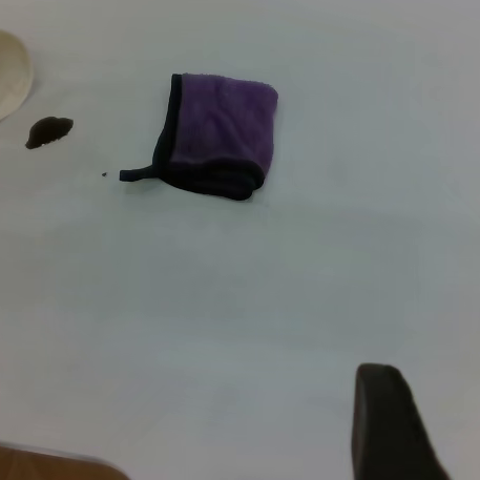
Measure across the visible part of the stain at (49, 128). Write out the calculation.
Real span ≈ 4.3 cm
Edge pixels: (29, 137), (71, 120)
Span in pixels = √((71 - 29)² + (137 - 120)²) = 45 px
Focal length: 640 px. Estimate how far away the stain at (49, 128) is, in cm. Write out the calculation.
Distance = focal length × real span / span in pixels = 640 × 4.3 / 45 = 61.2 cm
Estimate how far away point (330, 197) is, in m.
0.565
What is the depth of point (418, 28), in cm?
66.9
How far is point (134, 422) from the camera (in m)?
0.469
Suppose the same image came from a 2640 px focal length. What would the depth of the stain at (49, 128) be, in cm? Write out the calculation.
Distance = focal length × real span / span in pixels = 2640 × 4.3 / 45 = 252.3 cm
